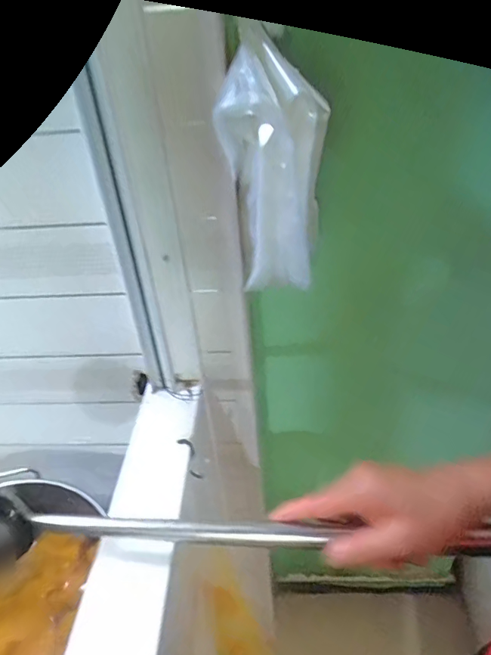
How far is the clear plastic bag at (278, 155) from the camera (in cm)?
48.3
